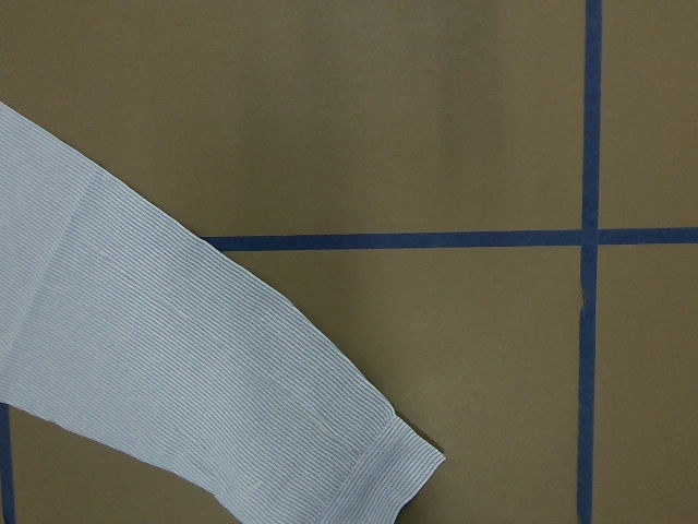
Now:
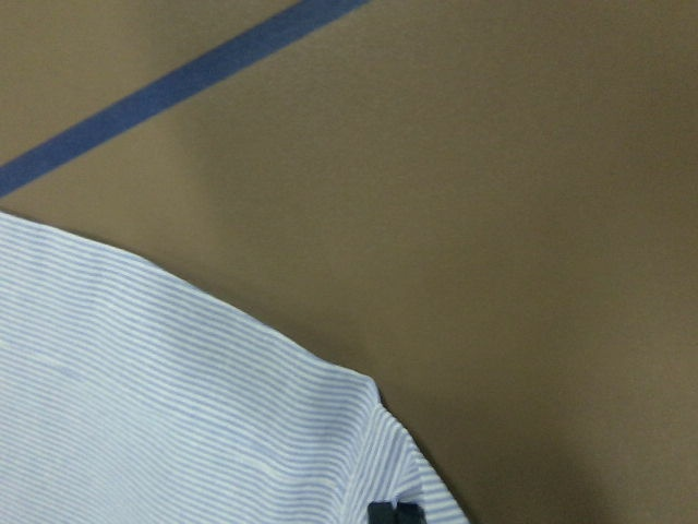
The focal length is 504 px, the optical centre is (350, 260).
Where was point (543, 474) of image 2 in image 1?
[432, 491]
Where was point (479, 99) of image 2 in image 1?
[471, 309]
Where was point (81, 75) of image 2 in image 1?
[287, 212]
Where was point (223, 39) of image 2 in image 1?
[366, 229]
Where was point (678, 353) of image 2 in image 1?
[513, 456]
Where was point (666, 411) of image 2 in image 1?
[498, 480]
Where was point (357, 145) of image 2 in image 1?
[408, 304]
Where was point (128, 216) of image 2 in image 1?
[280, 288]
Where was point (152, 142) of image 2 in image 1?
[309, 259]
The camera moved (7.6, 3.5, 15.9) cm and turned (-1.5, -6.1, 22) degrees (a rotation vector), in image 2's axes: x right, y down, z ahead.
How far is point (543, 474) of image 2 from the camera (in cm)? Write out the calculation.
In image 1: (432, 491)
Lens distortion: small
With the camera's turn undone = (432, 491) rotated by (1.5, 6.1, -22) degrees = (567, 424)
Parallax in y = 424 - 474 = -50 px
Pixels from centre = 424 - 260 = 164 px
Depth = (focal length * move down - pixels from centre * move ahead) / parallax = (504 * 3.5 - 164 * 15.9) / (-50) = (1764 - 2607.6) / (-50) = -843.6 / (-50) = 16.9 cm
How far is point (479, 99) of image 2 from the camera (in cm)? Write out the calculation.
In image 1: (471, 309)
Lens distortion: small
With the camera's turn undone = (471, 309) rotated by (1.5, 6.1, -22) degrees = (535, 237)
Parallax in y = 237 - 99 = 138 px
Pixels from centre = 237 - 260 = -23 px
Depth = (focal length * move down - pixels from centre * move ahead) / parallax = (504 * 3.5 - (-23) * 15.9) / 138 = (1764 - (-365.7)) / 138 = 2129.7 / 138 = 15.4 cm
